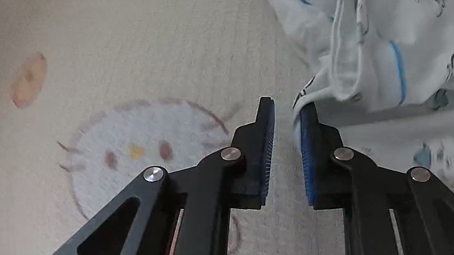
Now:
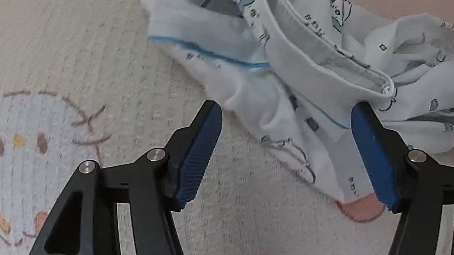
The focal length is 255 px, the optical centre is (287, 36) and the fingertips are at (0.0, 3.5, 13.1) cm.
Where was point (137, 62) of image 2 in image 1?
[270, 60]
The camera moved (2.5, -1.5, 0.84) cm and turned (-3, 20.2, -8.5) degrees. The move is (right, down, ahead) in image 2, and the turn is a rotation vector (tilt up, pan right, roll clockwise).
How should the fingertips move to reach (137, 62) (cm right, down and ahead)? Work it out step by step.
In image 1: (270, 60)
Lens distortion: too large to triangulate
Depth by eye ≈ 13.4 cm
Right of the camera ≈ -9.1 cm
Down from the camera ≈ 1.6 cm
From the fingertips = (right, down, depth) − fingertips = (-9.1, 1.6, 13.4) − (0.0, 3.5, 13.1) = (-9.1, -1.9, 0.3) cm
Between the fingers? no
